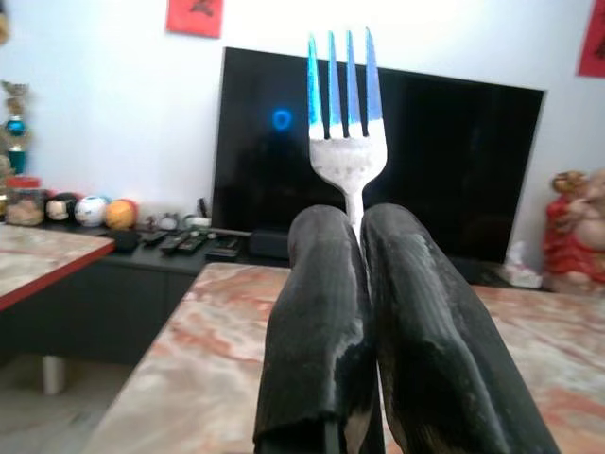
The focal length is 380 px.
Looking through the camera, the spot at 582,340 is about 56.0cm away.
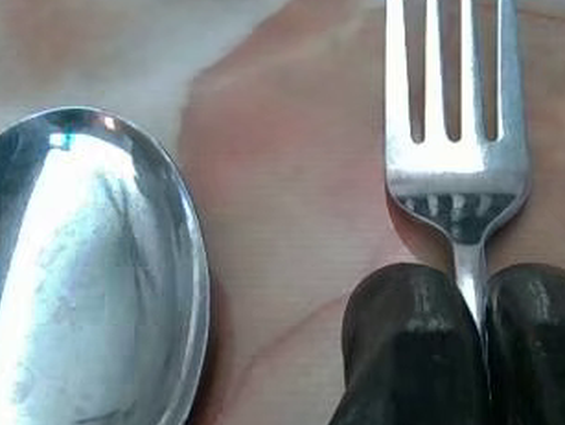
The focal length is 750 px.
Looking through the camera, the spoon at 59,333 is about 10.4cm away.
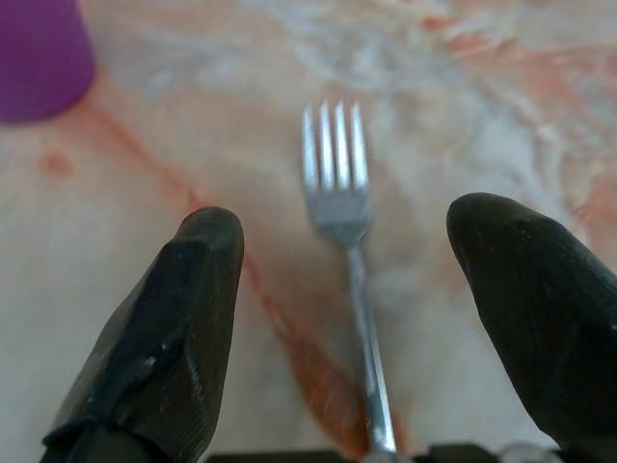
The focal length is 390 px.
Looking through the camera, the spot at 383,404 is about 11.2cm away.
